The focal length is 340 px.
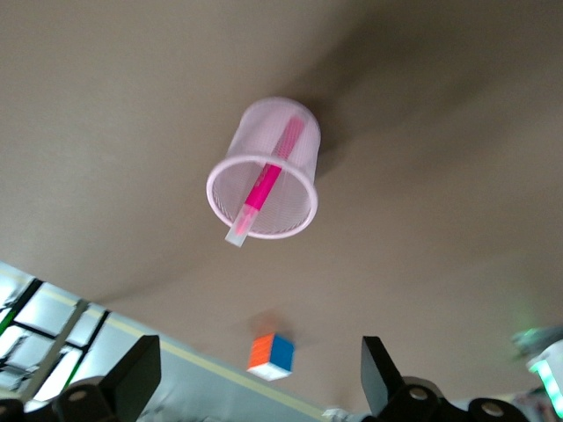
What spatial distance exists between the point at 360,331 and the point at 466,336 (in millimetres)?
178

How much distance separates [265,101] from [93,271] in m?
0.451

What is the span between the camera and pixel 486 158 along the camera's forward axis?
32.7 centimetres

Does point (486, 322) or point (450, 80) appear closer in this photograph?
point (450, 80)

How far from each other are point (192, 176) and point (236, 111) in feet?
0.345

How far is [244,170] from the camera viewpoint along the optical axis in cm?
33.3

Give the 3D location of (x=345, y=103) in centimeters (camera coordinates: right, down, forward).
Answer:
(5.5, -10.0, 30.5)

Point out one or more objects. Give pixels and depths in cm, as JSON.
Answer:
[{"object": "pale pink cup", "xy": [256, 132], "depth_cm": 27.4}, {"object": "pink marker", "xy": [266, 180], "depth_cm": 29.6}]

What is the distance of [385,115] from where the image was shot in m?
0.308

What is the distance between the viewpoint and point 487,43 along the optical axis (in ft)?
0.839

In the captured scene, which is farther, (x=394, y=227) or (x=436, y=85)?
(x=394, y=227)

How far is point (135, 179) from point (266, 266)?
0.705ft

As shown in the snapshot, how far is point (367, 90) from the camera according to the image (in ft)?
0.965

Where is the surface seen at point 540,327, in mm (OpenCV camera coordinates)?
(402, 177, 529)

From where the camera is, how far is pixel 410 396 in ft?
0.340

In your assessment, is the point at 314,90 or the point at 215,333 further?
the point at 215,333

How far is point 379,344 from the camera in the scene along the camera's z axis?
0.140 metres

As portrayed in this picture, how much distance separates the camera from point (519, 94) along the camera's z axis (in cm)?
28.0
